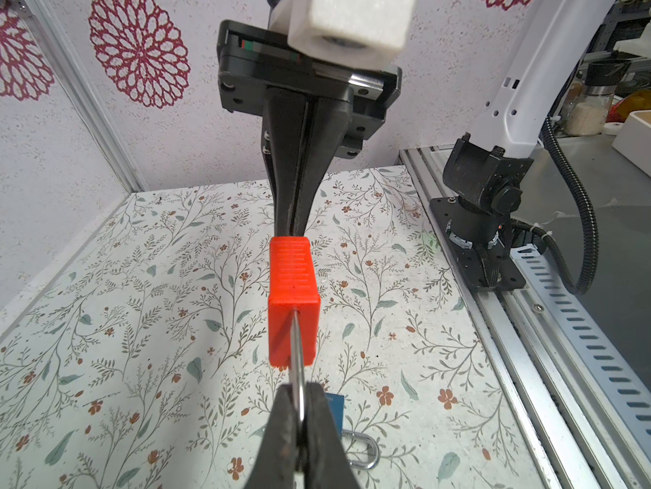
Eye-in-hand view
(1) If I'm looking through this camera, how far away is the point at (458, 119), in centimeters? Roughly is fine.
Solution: Roughly 67 centimeters.
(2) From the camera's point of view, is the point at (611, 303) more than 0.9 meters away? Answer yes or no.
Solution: no
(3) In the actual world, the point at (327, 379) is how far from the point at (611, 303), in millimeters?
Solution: Just about 359 millimeters.
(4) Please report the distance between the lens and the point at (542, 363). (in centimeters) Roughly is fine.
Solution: About 32 centimeters from the camera.
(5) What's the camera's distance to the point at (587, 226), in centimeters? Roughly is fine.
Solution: It's roughly 33 centimeters from the lens.
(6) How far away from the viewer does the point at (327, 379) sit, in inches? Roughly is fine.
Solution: It's roughly 13 inches from the lens.
